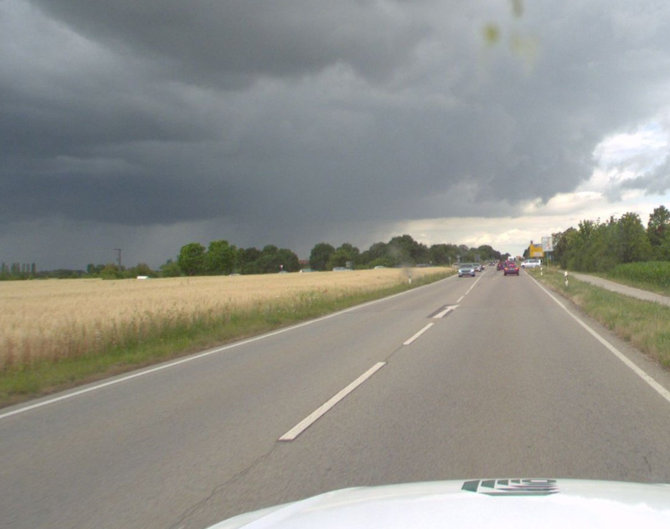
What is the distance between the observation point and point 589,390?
633 cm

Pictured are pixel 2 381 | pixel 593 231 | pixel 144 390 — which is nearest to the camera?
pixel 144 390

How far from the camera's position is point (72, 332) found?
12.3 meters

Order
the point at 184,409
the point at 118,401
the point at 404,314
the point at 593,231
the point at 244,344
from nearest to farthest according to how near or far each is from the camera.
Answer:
the point at 184,409
the point at 118,401
the point at 244,344
the point at 404,314
the point at 593,231

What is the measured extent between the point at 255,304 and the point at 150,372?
31.2 ft

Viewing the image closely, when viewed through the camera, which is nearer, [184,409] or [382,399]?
[382,399]

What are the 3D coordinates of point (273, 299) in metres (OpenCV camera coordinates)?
(-1.82, 1.18, 21.12)

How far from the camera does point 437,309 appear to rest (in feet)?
62.7

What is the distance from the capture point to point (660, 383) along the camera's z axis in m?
6.41

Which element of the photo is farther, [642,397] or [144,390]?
[144,390]

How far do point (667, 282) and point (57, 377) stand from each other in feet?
99.2

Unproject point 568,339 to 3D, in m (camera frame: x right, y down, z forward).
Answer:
(4.57, 1.47, 10.67)

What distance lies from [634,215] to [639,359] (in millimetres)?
54686

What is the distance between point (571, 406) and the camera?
18.6 feet

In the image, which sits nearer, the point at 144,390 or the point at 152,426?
the point at 152,426

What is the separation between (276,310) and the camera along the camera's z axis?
20.3 m

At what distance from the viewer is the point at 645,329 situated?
9851mm

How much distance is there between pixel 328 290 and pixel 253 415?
20.7 m

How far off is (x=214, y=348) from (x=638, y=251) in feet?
176

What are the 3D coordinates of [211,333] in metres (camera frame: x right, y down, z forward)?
(-2.65, 1.60, 14.99)

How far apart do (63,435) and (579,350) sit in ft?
23.5

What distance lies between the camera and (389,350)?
34.7 ft

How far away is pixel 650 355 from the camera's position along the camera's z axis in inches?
318
